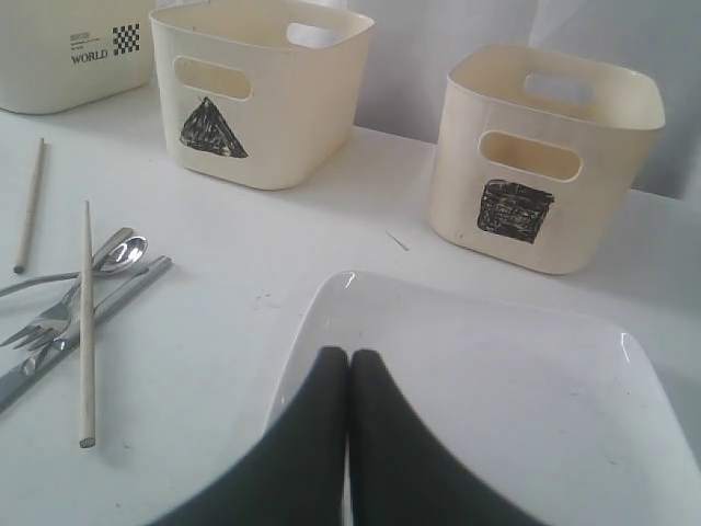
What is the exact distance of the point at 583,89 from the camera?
0.63 m

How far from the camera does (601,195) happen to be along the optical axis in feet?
1.40

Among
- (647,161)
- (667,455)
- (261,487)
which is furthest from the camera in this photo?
(647,161)

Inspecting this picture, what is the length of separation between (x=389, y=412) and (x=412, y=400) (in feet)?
0.89

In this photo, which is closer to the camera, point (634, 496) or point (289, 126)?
point (634, 496)

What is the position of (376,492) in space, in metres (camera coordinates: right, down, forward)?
(0.003, 0.031, 0.065)

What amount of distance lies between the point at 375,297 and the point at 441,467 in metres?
0.35

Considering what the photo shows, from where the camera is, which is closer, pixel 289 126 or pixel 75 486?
pixel 75 486

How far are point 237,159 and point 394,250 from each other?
0.18 metres

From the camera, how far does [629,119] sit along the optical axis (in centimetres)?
55.5

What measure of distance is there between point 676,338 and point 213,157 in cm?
44.4

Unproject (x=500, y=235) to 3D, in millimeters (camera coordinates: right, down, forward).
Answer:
(133, -3, 477)

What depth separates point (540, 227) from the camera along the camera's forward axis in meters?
0.46

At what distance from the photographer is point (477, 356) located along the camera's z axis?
0.39 m

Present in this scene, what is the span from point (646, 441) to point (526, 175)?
20.5 centimetres

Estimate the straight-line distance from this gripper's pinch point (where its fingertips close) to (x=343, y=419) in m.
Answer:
0.03

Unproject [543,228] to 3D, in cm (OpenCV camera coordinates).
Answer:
(16.4, -0.8, 45.7)

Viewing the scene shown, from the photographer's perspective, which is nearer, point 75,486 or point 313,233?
point 75,486

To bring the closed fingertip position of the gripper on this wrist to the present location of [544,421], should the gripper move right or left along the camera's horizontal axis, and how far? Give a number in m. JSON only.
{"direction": "right", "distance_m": 0.124}

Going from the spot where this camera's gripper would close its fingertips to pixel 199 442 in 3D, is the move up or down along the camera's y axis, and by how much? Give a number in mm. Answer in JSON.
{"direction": "down", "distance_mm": 83}

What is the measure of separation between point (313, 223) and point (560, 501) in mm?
310

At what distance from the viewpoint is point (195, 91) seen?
1.671 ft

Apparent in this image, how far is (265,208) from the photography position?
1.741ft

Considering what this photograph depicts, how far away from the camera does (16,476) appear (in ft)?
0.91

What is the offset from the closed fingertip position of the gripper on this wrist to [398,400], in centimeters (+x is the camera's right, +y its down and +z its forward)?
(0.9, -0.5, -3.2)

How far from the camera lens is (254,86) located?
0.49 metres

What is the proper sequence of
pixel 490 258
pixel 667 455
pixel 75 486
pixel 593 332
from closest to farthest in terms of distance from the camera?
pixel 75 486 < pixel 667 455 < pixel 593 332 < pixel 490 258
